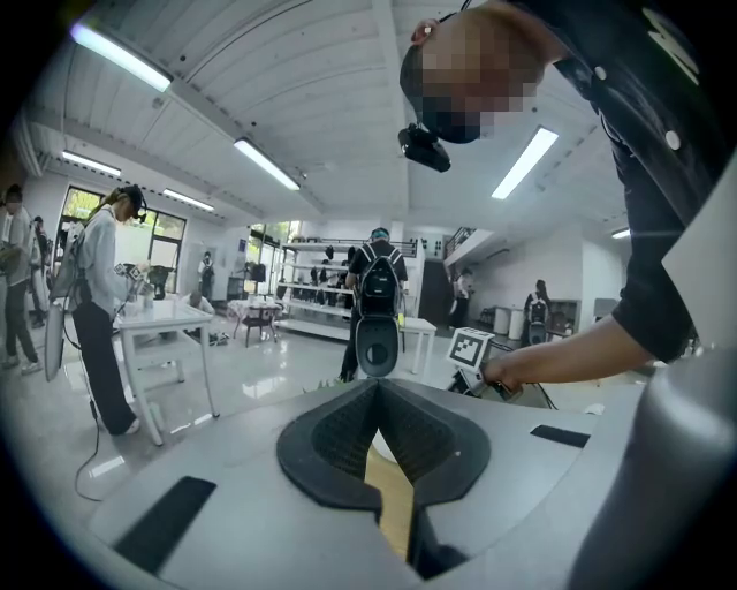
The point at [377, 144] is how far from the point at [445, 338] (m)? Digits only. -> 3.446
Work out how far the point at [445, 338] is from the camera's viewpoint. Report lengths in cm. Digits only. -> 330.7
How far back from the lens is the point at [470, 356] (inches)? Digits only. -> 10.8
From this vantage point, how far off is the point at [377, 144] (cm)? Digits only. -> 177.7
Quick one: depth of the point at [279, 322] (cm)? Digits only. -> 350.6
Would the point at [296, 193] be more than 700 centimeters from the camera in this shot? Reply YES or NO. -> NO.
